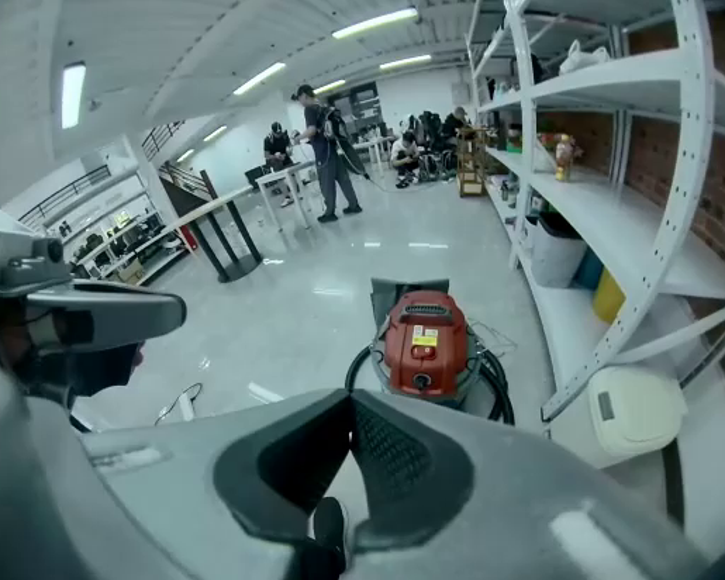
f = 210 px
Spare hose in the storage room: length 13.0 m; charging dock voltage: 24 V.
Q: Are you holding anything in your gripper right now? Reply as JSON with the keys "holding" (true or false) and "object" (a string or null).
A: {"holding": false, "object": null}
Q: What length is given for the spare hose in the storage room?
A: 13.0 m
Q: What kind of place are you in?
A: An indoor workshop or workspace
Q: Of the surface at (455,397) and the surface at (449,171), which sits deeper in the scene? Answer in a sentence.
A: From the camera's viewpoint, the farther of the surface at (455,397) and the surface at (449,171) is the surface at (449,171).
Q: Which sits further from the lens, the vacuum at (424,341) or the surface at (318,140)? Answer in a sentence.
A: Between the surface at (318,140) and the vacuum at (424,341), the object deeper in the scene is the surface at (318,140).
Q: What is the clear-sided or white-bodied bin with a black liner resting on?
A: The bin with the black liner is on a lower shelf of the metal shelving unit on the right.
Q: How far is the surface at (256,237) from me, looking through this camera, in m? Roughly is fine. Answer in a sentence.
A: Looking through the camera, the surface at (256,237) is about 2.8 m away.
